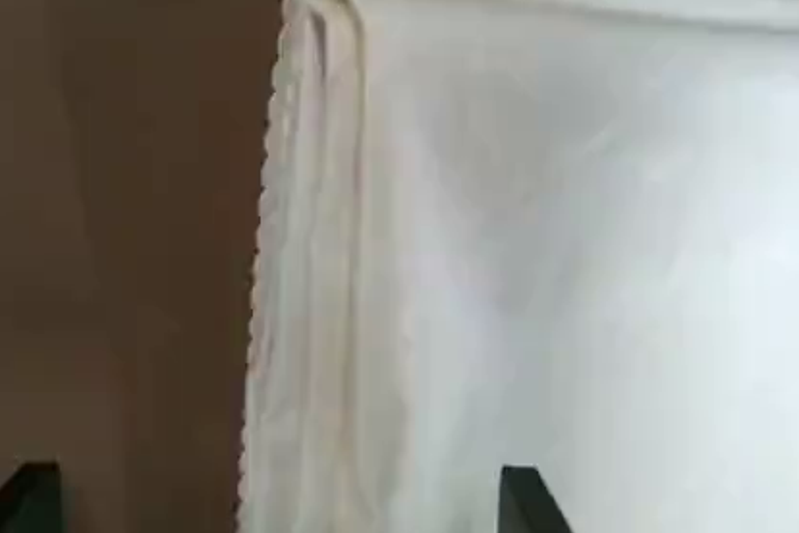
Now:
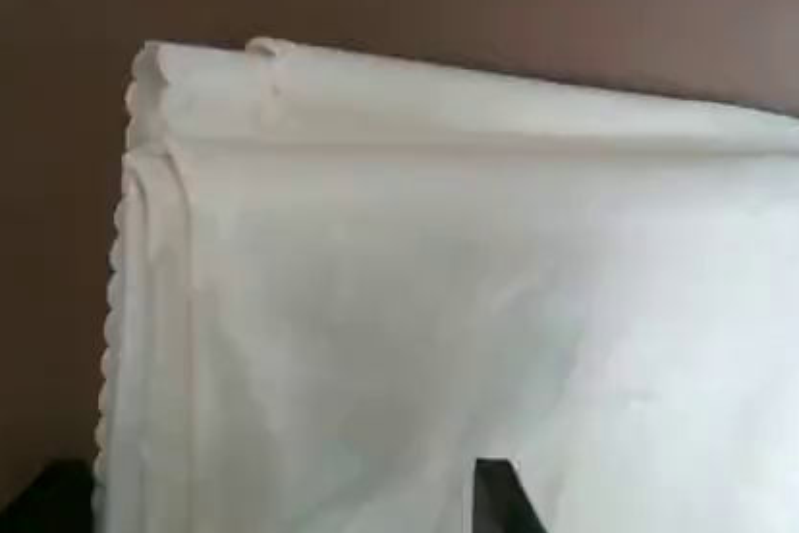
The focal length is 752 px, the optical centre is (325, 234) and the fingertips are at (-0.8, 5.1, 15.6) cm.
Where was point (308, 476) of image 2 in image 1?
[447, 315]
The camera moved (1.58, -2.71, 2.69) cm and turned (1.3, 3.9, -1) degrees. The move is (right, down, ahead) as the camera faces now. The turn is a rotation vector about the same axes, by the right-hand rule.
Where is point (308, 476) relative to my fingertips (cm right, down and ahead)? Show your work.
Same point in image 1: (447, 315)
Lens distortion: small
With the camera's turn undone = (447, 315) rotated by (-1.3, -3.9, 1) degrees = (394, 333)
Parallax in y = 333 − 476 = -143 px
Pixels from centre = 333 − 234 = 99 px
Depth = (focal length × move down − pixels from centre × move ahead) ÷ parallax = (752 × (-2.71) − 99 × 2.69) ÷ (-143) = (-2037.92 − 266.31) ÷ (-143) = -2304.23 ÷ (-143) = 16.1 cm
Right of the camera = (x − centre x) × depth ÷ focal length = (308 − 325) × 16.1 ÷ 752 = -0.4 cm
Down from the camera = (y − centre y) × depth ÷ focal length = (476 − 234) × 16.1 ÷ 752 = 5.2 cm
From the fingertips = (right, down, depth) − fingertips = (-0.4, 5.2, 16.1) − (-0.8, 5.1, 15.6) = (0.4, 0.1, 0.5) cm
If I closed now, would that point be between the fingertips? maybe
